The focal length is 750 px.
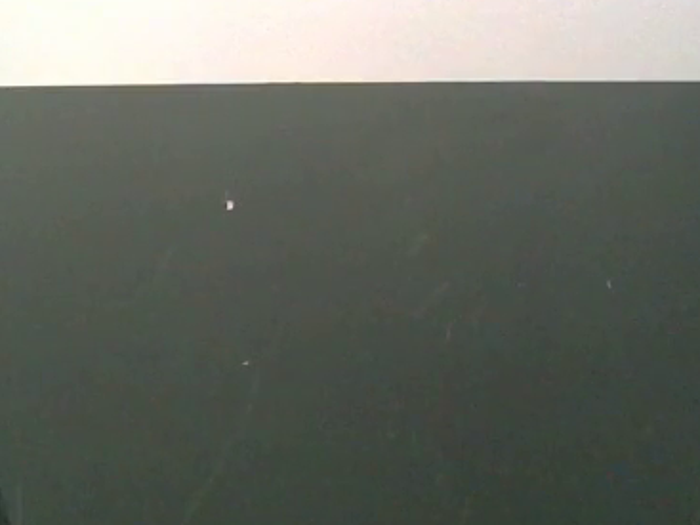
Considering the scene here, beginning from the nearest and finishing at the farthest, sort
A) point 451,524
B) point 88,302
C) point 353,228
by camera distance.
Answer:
point 451,524 → point 88,302 → point 353,228

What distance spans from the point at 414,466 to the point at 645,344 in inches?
4.45

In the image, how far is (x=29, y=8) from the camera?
1.486 ft

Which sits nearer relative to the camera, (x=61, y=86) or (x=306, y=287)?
(x=306, y=287)

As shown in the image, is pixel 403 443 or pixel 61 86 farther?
pixel 61 86

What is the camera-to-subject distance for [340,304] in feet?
1.051

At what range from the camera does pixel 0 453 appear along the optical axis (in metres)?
0.256

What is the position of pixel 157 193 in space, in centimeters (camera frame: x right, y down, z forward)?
(-10.1, -3.6, 38.6)

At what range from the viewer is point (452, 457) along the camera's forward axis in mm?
258

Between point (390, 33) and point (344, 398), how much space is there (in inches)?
10.79

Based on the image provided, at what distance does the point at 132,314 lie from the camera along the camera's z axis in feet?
1.028

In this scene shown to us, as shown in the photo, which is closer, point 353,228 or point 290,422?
point 290,422

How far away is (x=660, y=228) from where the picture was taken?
0.366 metres

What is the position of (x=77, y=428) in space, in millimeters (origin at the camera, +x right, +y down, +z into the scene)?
(-98, 60, 266)

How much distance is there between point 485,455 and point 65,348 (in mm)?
168

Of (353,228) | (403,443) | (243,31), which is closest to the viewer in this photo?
(403,443)

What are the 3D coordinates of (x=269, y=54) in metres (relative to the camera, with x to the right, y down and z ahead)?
(-0.052, -0.133, 0.476)

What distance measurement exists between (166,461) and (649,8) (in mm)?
396

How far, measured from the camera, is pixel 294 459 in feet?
0.842

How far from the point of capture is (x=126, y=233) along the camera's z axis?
35.8 centimetres

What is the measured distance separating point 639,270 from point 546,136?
0.124 meters

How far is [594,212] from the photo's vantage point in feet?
1.235

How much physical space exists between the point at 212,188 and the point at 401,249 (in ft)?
0.360
